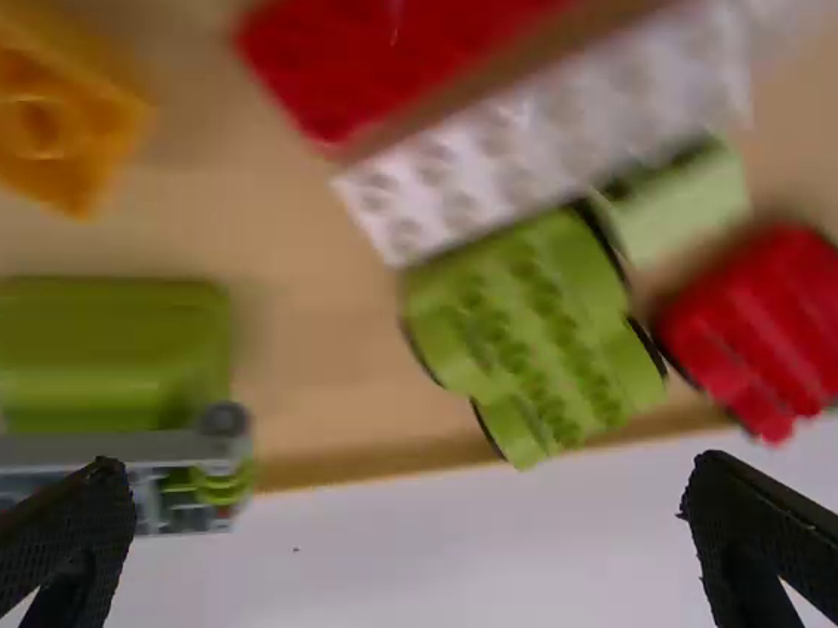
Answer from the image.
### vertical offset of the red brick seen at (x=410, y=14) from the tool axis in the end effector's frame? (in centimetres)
up by 6.9 centimetres

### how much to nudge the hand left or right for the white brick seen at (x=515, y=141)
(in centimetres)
right by 2.5 centimetres

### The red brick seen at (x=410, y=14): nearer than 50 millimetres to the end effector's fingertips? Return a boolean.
false

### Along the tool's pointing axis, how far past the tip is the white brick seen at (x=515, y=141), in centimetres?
6.8 centimetres

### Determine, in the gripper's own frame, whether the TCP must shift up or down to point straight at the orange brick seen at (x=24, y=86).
up

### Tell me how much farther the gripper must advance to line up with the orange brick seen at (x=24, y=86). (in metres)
0.046 metres

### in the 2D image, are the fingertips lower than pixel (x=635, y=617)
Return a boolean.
false

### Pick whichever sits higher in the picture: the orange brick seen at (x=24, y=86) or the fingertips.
the orange brick seen at (x=24, y=86)

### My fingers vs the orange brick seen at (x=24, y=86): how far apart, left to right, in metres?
left by 0.075 metres

